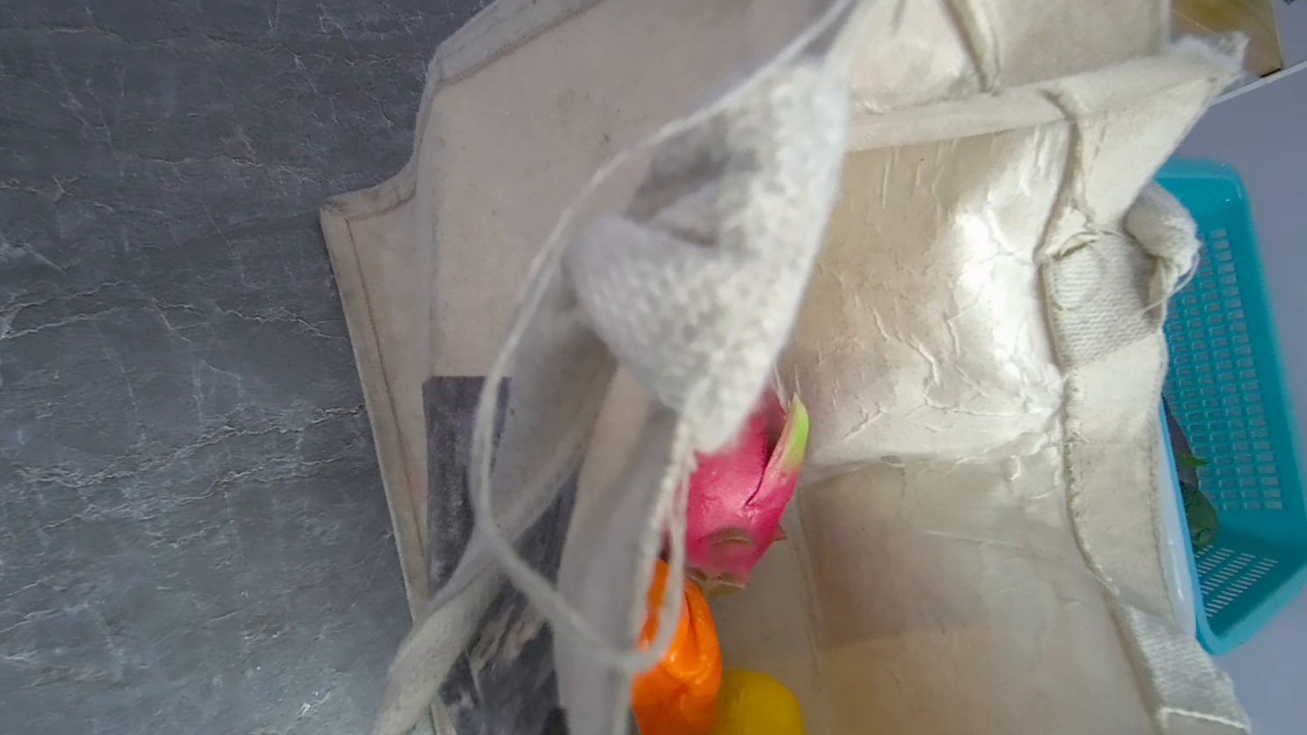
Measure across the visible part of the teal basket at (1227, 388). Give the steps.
Actual size ≈ 36.8 cm
Opposite edges: (1197, 160), (1262, 625)
Apparent size = √((1262 − 1197)² + (625 − 160)²) = 470 px
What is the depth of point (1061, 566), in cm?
25.9
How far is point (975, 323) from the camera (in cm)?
23.8
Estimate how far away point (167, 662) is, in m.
0.250
